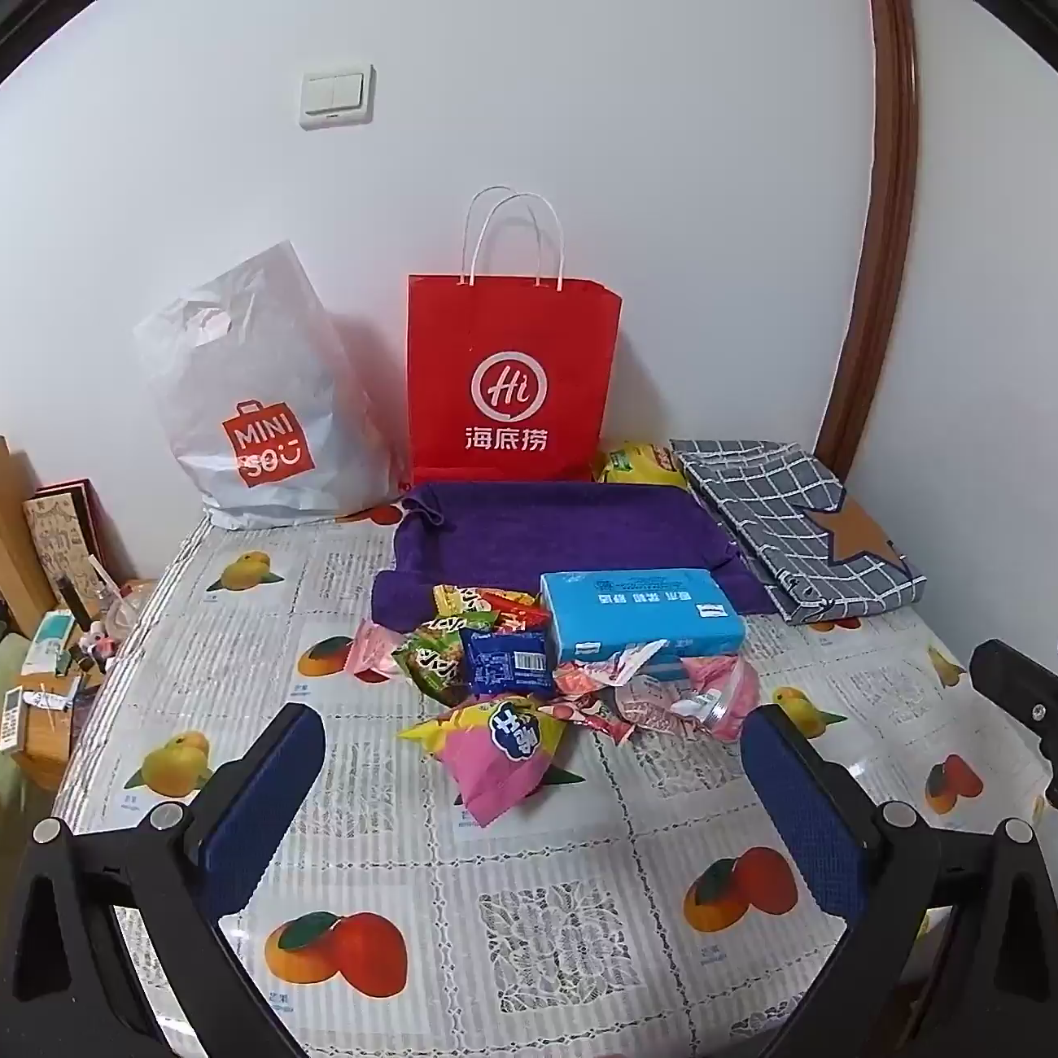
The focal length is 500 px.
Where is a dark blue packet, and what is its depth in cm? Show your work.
Location: (504, 662)
Edges: (465, 661), (549, 663)
Span in pixels = √((549 − 465)² + (663 − 661)²) = 84 px
Real span ≈ 5.7 cm
Depth = focal length × real span ÷ span in pixels = 500 × 5.7 ÷ 84 = 33.9 cm
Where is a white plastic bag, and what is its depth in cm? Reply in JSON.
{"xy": [264, 409], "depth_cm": 45.1}
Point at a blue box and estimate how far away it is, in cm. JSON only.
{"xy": [613, 611], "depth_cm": 37.7}
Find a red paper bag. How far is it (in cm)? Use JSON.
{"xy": [509, 358], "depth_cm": 51.4}
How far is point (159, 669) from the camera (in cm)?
34.2
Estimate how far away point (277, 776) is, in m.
0.082
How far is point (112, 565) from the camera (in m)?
0.664
